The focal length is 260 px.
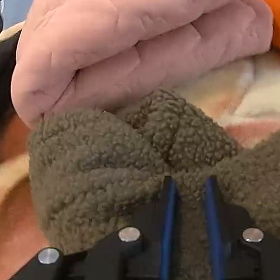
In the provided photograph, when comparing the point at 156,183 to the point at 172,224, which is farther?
the point at 156,183

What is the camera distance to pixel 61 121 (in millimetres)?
149

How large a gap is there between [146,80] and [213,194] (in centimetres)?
11.5

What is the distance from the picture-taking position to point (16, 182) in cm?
18.2

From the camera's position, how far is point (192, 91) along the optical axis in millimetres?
198

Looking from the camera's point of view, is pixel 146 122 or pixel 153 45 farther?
pixel 153 45

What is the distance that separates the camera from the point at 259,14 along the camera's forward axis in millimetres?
186

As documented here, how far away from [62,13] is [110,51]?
48mm

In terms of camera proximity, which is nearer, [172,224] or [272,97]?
[172,224]

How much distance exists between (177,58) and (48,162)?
119 millimetres

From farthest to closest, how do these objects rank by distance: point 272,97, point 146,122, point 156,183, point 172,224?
point 272,97 → point 146,122 → point 156,183 → point 172,224

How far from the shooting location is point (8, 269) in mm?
147

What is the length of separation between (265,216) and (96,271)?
0.069 m

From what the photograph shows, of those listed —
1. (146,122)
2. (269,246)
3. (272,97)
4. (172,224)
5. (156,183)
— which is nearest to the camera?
(269,246)

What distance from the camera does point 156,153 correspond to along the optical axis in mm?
138

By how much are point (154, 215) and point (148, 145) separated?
0.053 metres

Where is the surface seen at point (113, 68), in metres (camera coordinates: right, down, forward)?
(-0.020, -0.051, 0.184)

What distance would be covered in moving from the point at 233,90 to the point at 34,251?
18.6cm

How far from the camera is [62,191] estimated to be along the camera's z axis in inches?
4.70

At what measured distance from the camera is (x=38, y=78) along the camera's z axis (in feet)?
0.561

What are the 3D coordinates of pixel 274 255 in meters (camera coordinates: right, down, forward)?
(0.037, 0.035, 0.064)

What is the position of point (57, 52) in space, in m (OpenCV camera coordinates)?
(-0.058, -0.058, 0.166)

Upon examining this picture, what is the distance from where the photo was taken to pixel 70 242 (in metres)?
0.107
